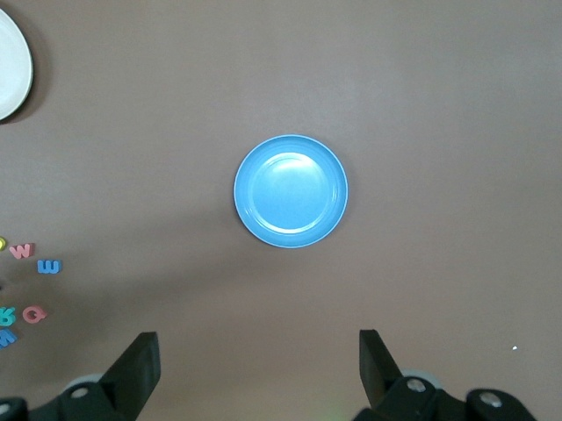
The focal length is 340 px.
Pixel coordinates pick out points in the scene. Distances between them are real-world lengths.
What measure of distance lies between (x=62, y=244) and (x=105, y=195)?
12.3 centimetres

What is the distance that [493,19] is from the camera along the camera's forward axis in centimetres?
57.6

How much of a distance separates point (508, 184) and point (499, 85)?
179 mm

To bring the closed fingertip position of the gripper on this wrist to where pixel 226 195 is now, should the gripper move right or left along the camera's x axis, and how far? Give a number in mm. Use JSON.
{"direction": "left", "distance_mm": 89}

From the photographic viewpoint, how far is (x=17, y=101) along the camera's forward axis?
0.553 m

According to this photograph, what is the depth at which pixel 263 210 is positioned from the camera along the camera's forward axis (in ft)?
1.990

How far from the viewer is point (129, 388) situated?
0.393ft

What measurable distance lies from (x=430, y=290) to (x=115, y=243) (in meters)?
0.595

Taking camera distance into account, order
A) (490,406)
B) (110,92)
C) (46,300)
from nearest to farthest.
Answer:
(490,406) < (110,92) < (46,300)

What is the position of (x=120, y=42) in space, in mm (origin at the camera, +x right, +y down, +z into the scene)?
(-270, -283, 562)

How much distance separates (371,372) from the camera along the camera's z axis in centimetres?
13.1

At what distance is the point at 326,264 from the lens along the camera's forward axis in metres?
0.632

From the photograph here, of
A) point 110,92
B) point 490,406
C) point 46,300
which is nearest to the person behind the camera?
point 490,406

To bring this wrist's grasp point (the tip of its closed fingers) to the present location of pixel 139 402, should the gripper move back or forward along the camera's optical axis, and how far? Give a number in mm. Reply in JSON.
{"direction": "back", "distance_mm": 37}

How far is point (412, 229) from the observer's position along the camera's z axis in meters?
0.628

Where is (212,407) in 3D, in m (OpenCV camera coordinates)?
(-0.141, 0.389, 0.670)

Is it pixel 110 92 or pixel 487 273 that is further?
pixel 487 273

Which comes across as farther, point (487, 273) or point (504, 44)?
point (487, 273)

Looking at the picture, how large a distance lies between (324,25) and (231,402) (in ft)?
2.365

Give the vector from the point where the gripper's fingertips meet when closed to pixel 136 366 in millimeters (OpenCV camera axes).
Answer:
(-44, -2, -38)

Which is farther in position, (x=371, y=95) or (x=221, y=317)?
(x=221, y=317)

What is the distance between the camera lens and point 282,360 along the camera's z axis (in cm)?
66.0

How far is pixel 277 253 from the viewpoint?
62.7 centimetres

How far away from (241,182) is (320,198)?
0.142 metres

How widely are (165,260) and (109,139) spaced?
0.233m

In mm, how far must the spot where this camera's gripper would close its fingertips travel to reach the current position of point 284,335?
519

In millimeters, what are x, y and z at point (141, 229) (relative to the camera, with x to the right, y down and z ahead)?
(-254, 32, 611)
